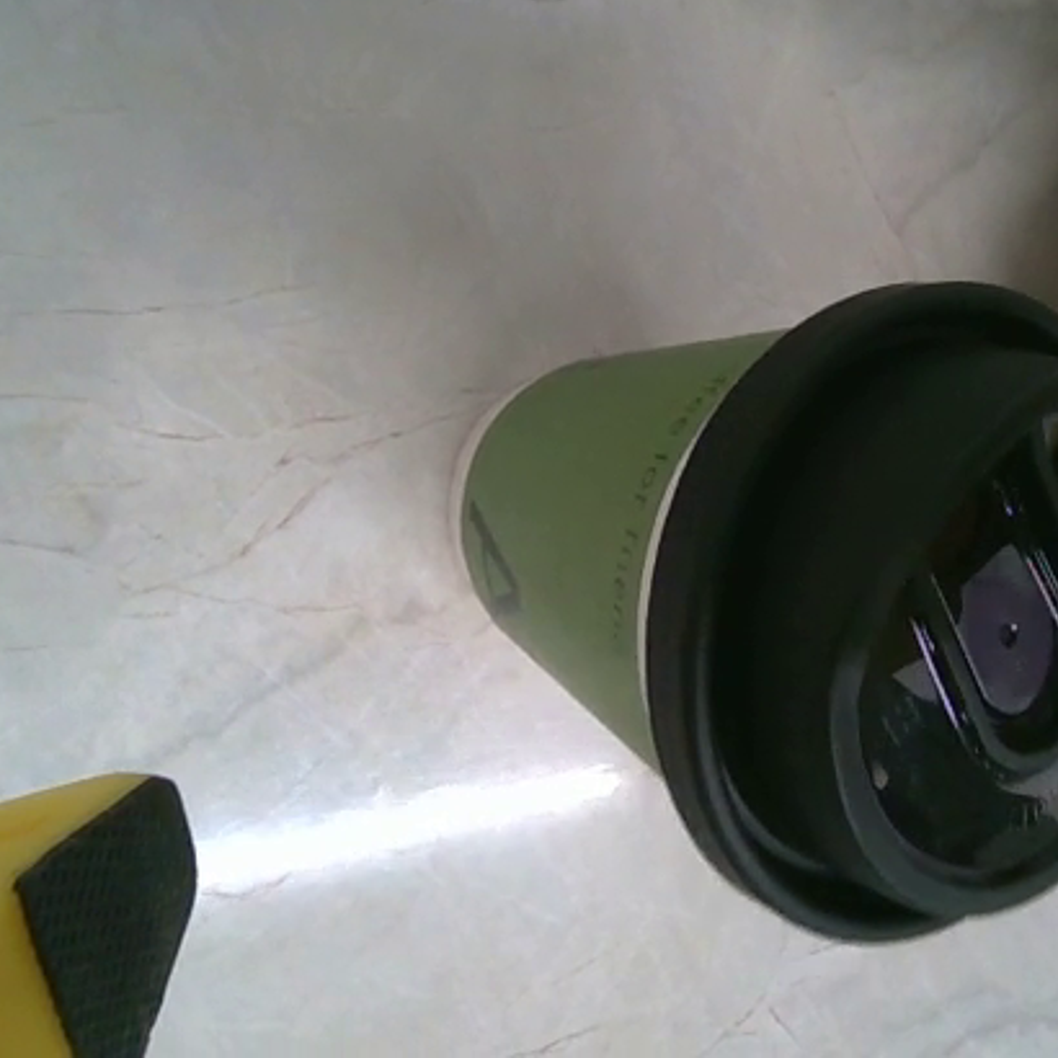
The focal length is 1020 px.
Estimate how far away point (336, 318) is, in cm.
19.7
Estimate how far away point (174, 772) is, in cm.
18.8
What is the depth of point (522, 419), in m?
0.195
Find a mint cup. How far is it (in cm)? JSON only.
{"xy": [852, 566], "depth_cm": 10.9}
